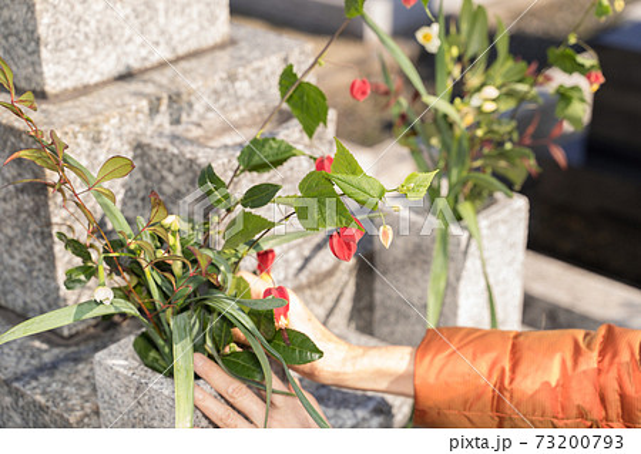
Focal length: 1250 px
Depth to the dark green leaf located at (183, 370), please.
[A] 1784 mm
[B] 1017 mm
-> B
Check which of the green leaf located at (476, 235) and the red lantern-shaped flower located at (345, 242) is farther from the camera.
[A] the green leaf
[B] the red lantern-shaped flower
-> A
Report the point-to-point distance between the red lantern-shaped flower located at (345, 242) and the dark green leaf located at (183, 370).
[A] 117 mm
[B] 75 mm
[C] 284 mm
[D] 182 mm
-> D
How far is point (29, 350) from me, looking through this camera?
[A] 5224 mm
[B] 1988 mm
[C] 1226 mm
[D] 3223 mm
-> C
Which object lies further away from the lens, point (231, 128) or point (255, 160)?
[A] point (231, 128)
[B] point (255, 160)
-> A
What's the length of the vector from point (211, 356) to the green leaf located at (476, 235)?
[A] 676 mm
[B] 1316 mm
[C] 347 mm
[D] 2563 mm
-> C
what's the real distance point (231, 128) to point (29, 350)
[A] 298 mm
[B] 74 mm
[C] 187 mm
[D] 118 mm
-> A
Work out how far point (211, 356) is from the camera's viewpoint.
[A] 1082 mm
[B] 516 mm
-> A
